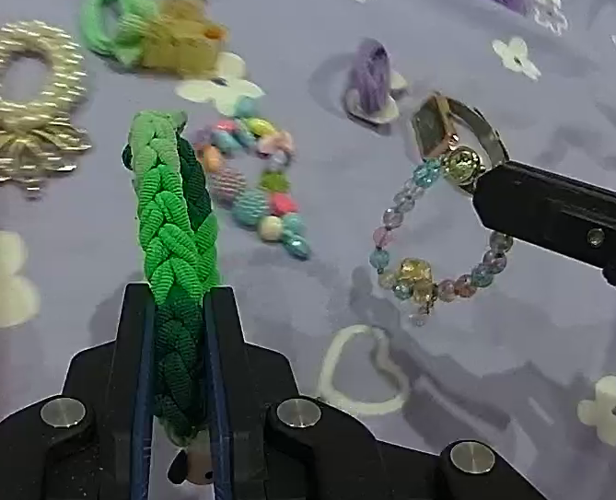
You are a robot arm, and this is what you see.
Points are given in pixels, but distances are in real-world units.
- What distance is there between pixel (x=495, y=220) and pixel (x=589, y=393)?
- 14.4 centimetres.
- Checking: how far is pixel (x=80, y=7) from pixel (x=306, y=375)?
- 20.5 centimetres.
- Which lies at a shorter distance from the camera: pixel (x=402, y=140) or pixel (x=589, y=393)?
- Pixel (x=589, y=393).
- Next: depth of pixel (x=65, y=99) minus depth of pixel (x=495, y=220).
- 5.3 centimetres.
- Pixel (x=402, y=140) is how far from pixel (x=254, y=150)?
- 8.7 centimetres.
